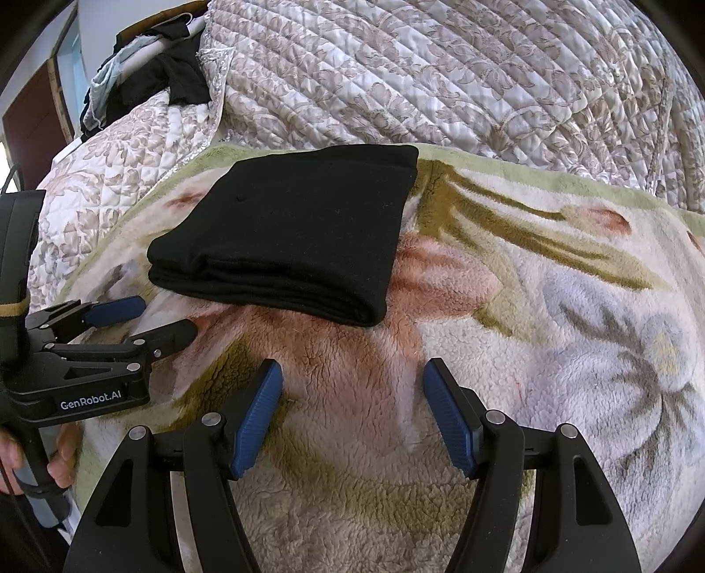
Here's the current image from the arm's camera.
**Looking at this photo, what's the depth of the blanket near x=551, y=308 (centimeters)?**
12.4 centimetres

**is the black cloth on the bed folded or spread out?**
folded

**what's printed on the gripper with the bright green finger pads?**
The finger pads are blue, not green, and the printed text reads GenRobot.AI.

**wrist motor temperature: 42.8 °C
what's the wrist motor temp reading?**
The wrist motor temperature reads 42.8 °C.

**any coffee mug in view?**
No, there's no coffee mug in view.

